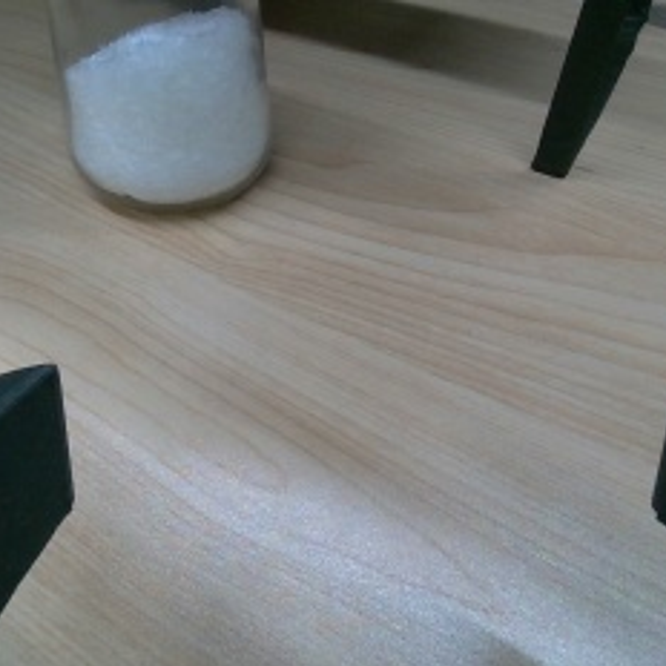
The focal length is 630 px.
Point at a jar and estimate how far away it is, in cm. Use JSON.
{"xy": [162, 58], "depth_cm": 15.2}
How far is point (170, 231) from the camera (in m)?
0.179
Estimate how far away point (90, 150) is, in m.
0.170
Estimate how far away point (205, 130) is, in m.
0.165
